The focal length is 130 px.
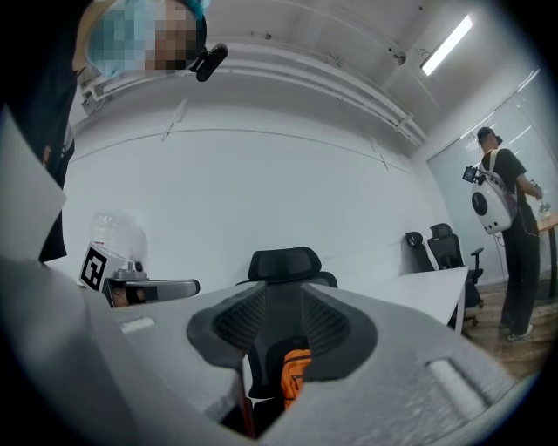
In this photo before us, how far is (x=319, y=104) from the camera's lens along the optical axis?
163.8 centimetres

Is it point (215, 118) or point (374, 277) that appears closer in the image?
point (374, 277)

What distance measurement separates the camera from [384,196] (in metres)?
1.248

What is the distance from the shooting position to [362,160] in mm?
1339

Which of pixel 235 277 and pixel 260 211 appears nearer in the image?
pixel 235 277

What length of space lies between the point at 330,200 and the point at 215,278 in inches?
37.33

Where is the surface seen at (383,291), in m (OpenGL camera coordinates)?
(0.859, -0.613, -0.856)

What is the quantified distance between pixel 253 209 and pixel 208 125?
0.914 metres

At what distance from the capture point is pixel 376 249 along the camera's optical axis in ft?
3.197

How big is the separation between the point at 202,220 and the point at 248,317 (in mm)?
758

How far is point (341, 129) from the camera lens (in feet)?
4.917

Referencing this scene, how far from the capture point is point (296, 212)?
87.8 centimetres

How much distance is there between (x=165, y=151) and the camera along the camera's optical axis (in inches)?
30.15

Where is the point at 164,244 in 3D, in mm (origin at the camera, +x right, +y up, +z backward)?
(-663, -147, -599)

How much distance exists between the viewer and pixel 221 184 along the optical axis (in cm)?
80.4

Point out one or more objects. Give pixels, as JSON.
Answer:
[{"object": "bag", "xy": [296, 371]}]

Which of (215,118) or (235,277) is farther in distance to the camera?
(215,118)

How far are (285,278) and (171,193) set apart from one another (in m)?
0.860
